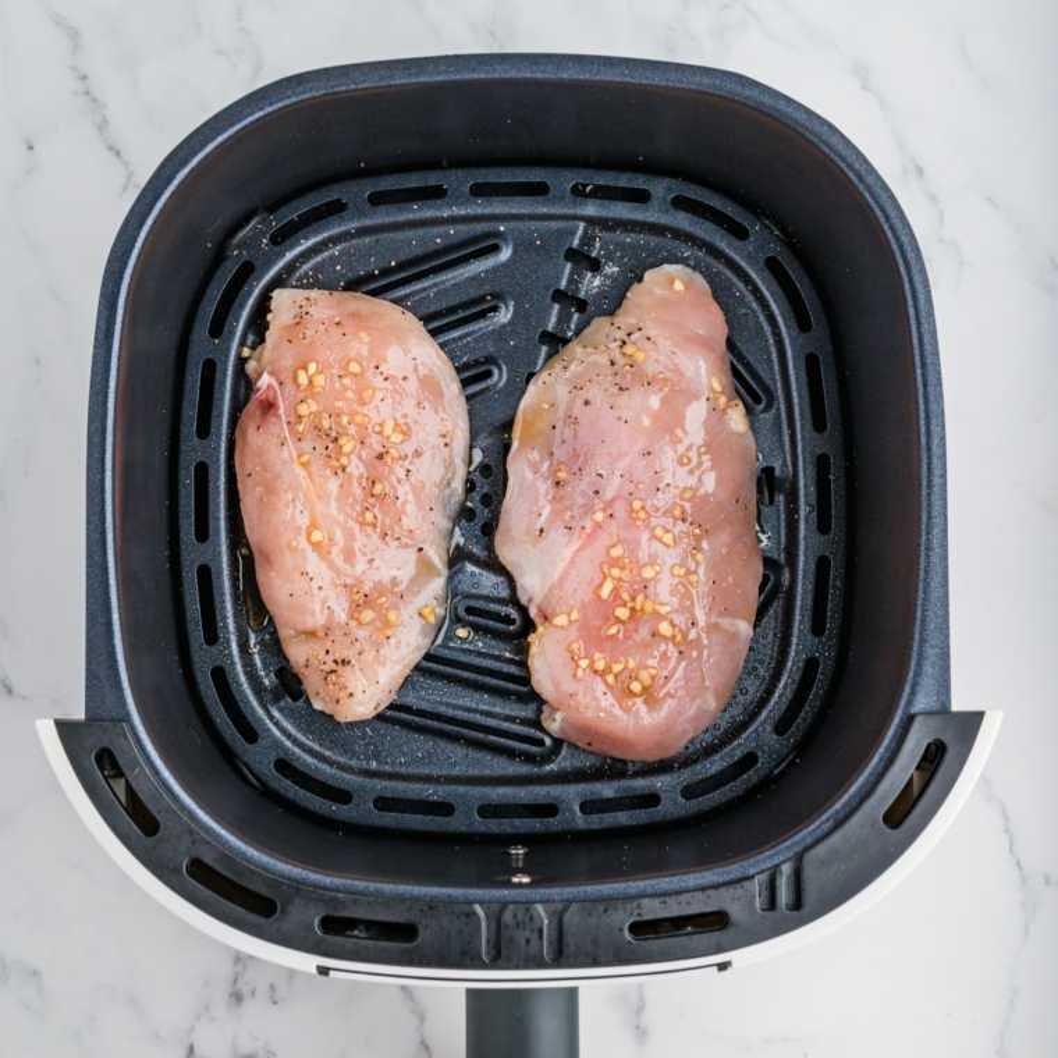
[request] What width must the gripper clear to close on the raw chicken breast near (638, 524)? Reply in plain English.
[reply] About 0.078 m.
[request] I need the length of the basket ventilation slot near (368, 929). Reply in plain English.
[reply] Approximately 0.028 m.
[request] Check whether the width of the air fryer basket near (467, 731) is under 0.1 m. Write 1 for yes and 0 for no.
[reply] 0
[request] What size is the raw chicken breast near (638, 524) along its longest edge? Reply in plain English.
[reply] I'd guess 0.148 m.
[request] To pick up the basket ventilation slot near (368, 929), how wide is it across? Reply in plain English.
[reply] It measures about 0.006 m.
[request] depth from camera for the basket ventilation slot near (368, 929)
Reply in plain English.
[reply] That's 0.382 m.
